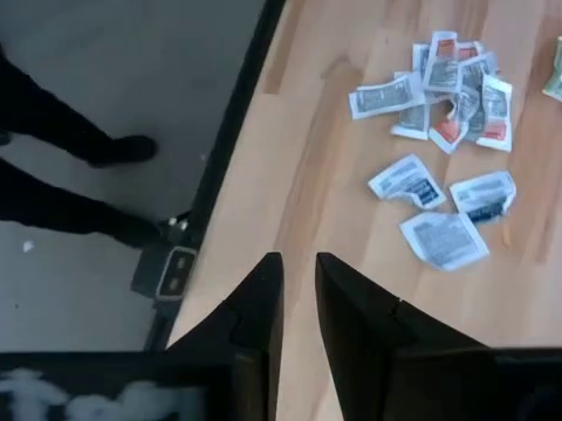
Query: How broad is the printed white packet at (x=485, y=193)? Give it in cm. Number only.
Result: 4.7
